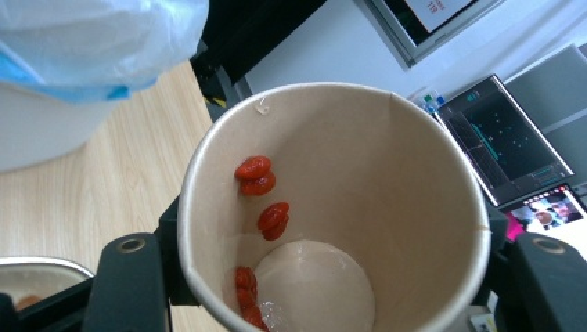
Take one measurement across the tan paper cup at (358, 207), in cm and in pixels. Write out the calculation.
Actual span ≈ 7.3 cm
Edge pixels: (179, 207), (483, 207)
Apparent span = 483 − 179 = 304 px
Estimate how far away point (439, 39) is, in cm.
126.5
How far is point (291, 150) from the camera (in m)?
0.114
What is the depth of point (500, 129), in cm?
148.9
